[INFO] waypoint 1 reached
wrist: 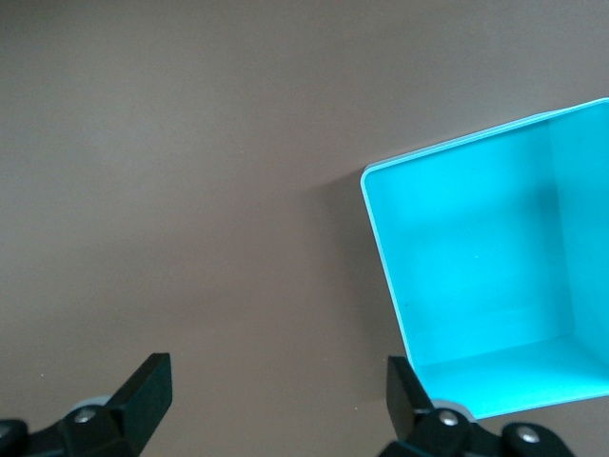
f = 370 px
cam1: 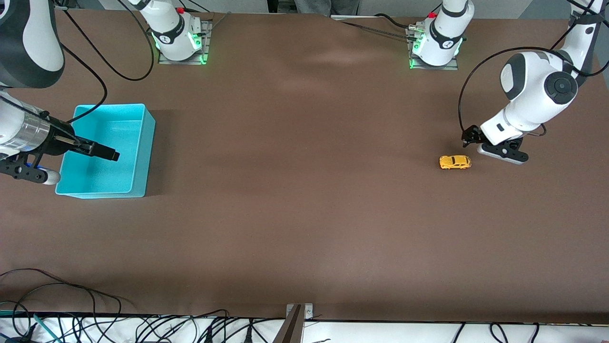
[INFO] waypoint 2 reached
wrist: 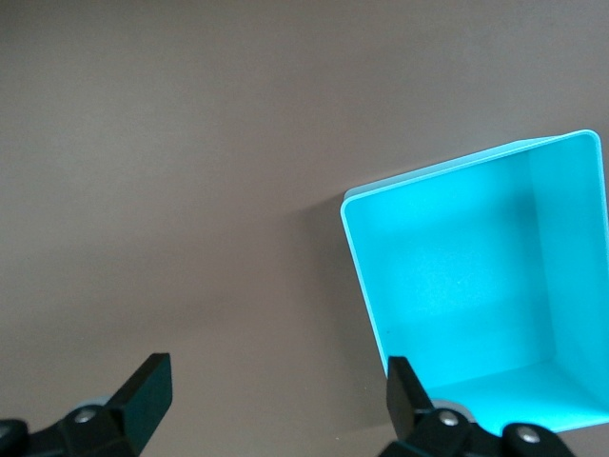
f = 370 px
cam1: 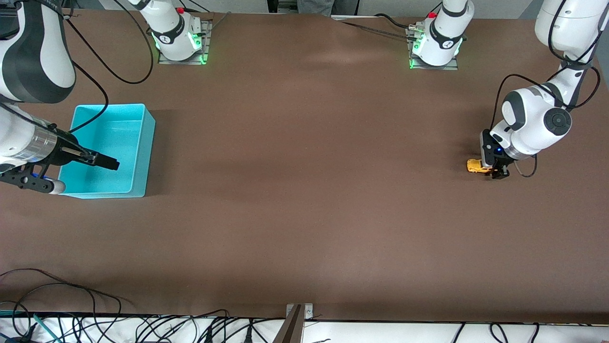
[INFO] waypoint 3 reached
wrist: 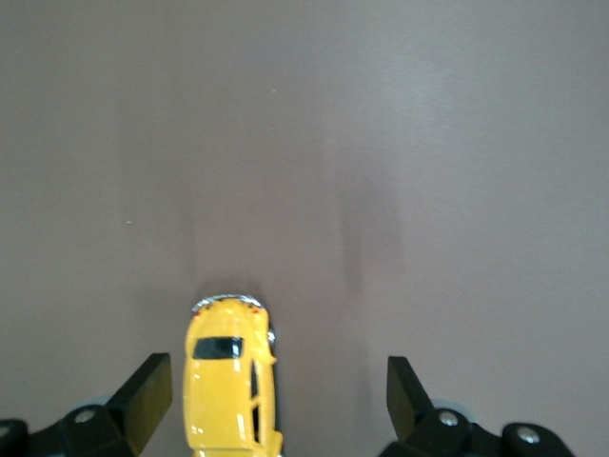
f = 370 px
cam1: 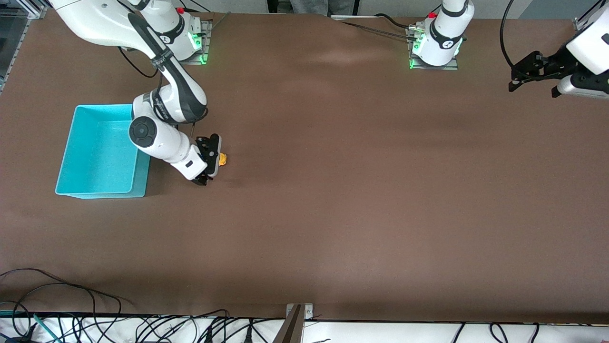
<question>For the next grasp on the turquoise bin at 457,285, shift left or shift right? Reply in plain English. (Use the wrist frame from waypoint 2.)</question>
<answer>I'm going with right.</answer>
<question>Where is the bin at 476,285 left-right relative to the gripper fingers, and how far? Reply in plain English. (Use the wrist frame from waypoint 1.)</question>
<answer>Should be 9.4 inches to the right.</answer>
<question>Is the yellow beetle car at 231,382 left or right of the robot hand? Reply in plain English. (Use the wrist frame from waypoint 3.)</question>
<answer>Left, as far as I can tell.</answer>
